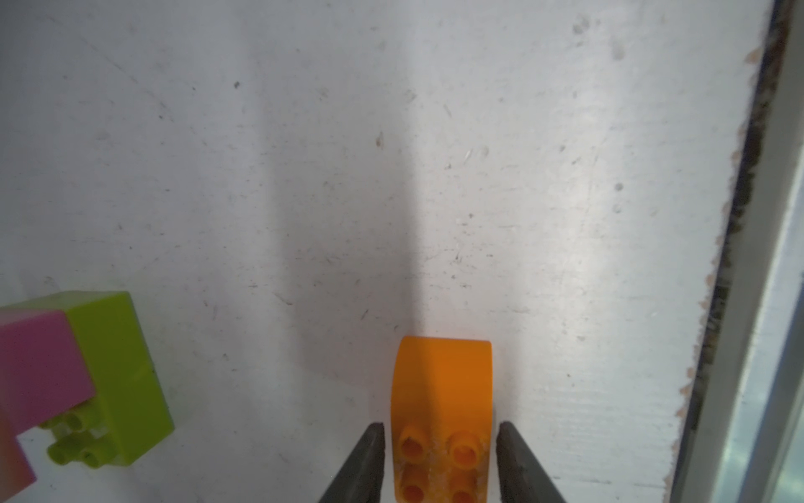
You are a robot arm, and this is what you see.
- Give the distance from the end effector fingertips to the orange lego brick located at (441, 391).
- Looks like 24 mm.
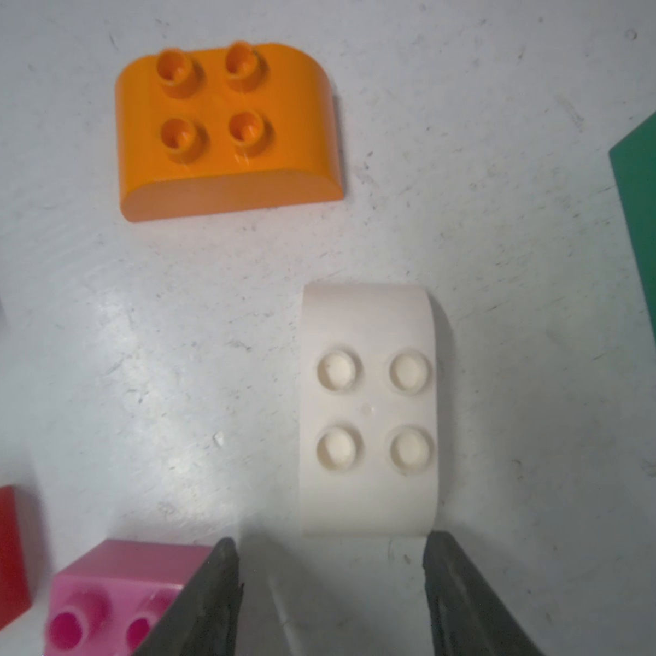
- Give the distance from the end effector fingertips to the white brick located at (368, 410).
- Looks like 38 mm.
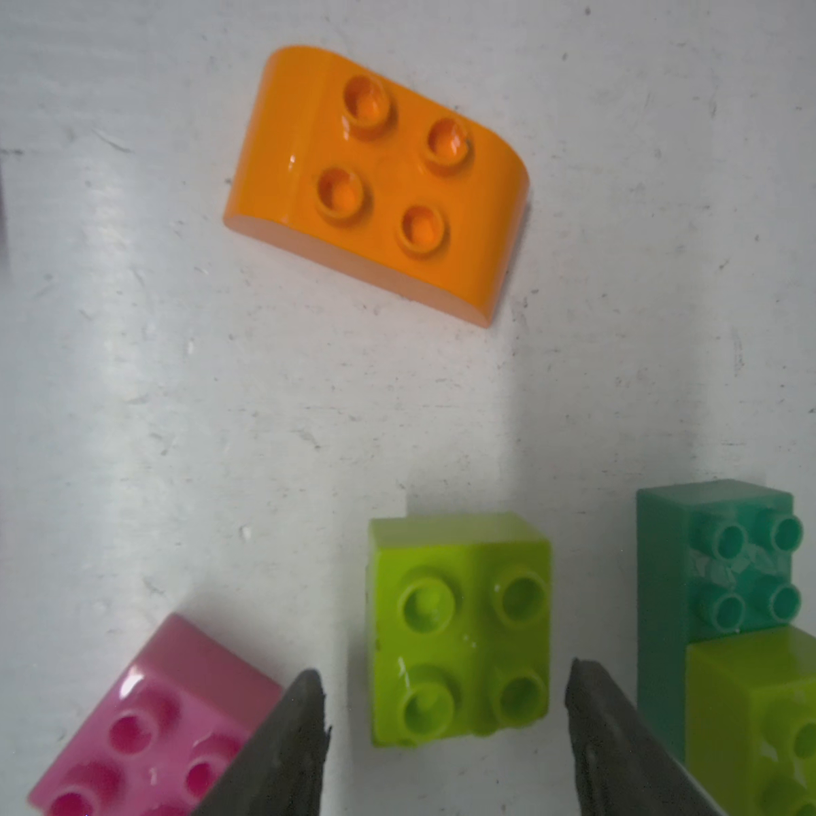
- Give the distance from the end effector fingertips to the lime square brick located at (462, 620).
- Looks like 19 mm.
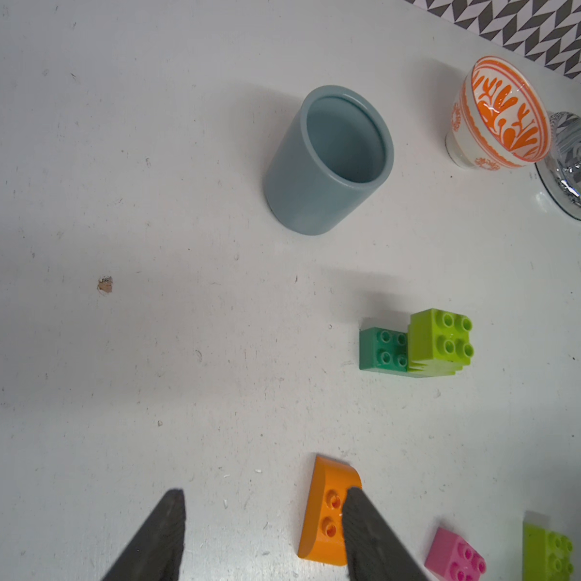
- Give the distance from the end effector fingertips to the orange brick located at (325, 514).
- Looks like 162 mm.
